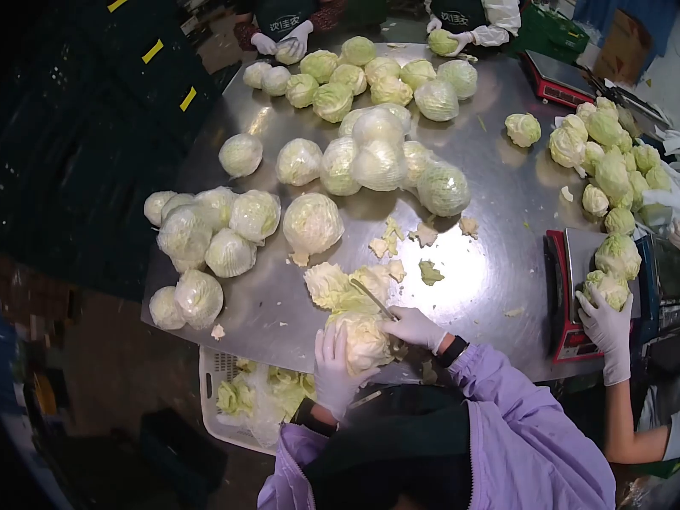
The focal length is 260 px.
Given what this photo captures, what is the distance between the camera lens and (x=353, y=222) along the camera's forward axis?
65.0 centimetres

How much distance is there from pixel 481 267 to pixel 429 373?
272 mm

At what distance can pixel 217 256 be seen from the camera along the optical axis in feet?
1.877

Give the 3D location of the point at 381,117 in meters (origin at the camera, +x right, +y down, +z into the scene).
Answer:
(0.089, -0.314, 0.532)

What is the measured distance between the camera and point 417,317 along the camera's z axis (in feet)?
1.400

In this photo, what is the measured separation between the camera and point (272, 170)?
769mm

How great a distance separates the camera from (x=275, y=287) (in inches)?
25.12

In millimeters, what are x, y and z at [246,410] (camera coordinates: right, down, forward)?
(-394, 625, 878)

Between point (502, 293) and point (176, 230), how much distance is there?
74.8 centimetres

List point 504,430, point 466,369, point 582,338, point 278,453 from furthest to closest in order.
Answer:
point 582,338 > point 466,369 > point 278,453 > point 504,430

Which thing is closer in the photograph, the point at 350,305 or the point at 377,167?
the point at 377,167

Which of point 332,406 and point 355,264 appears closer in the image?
point 332,406

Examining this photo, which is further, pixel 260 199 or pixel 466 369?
pixel 260 199

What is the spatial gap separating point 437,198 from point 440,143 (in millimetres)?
296

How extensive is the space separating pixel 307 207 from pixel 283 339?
0.311 meters

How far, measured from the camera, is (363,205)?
0.666m

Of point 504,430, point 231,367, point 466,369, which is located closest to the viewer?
point 504,430

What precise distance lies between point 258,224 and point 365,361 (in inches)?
14.81

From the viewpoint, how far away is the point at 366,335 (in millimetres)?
445

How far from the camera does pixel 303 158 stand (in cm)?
61.0

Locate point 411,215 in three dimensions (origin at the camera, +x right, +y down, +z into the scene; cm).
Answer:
(17.2, -9.5, 61.3)

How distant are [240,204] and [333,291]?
0.980 feet

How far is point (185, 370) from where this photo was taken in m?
1.537
